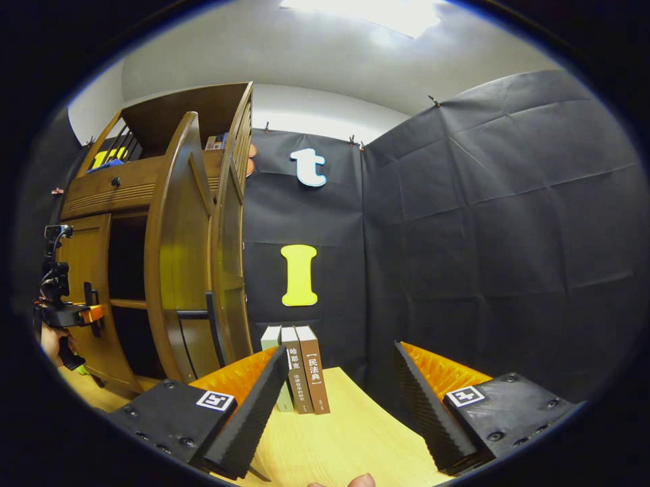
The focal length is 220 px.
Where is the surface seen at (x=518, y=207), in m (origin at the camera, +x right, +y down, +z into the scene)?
(0.597, -0.132, 0.466)

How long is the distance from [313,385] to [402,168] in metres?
1.05

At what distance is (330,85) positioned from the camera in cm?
169.6

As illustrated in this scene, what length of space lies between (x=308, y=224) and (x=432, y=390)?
1.04 m

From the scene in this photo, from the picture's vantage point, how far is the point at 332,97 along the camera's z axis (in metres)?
1.75

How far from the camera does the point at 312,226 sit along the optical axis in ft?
3.57

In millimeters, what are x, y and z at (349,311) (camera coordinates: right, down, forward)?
(122, 399, 1064)

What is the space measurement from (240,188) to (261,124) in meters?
0.81

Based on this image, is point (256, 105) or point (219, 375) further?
point (256, 105)

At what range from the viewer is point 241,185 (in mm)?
744

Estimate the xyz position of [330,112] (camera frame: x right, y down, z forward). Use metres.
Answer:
(0.036, -1.375, 1.666)

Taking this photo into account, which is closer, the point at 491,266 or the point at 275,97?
the point at 491,266

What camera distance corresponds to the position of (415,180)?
2.884ft

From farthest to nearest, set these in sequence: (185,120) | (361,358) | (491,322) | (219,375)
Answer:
(361,358) → (491,322) → (185,120) → (219,375)

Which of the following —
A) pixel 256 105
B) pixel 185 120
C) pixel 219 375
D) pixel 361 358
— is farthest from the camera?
pixel 256 105

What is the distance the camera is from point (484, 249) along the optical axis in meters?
0.57

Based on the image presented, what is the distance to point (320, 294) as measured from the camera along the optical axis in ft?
3.41

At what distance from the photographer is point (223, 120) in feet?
2.21

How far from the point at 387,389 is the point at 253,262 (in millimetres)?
1014

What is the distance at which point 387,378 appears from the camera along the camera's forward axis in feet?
2.88

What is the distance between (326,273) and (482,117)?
3.568 ft

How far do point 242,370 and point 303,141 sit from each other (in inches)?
53.98

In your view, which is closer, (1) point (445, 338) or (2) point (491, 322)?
(2) point (491, 322)
